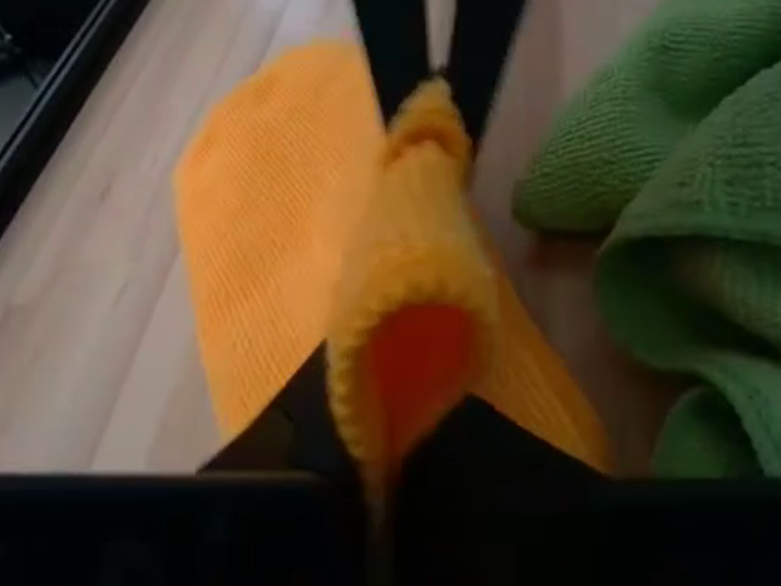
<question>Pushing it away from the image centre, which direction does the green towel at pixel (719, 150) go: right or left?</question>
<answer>Right.</answer>
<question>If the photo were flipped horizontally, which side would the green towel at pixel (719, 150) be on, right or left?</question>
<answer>Left.</answer>
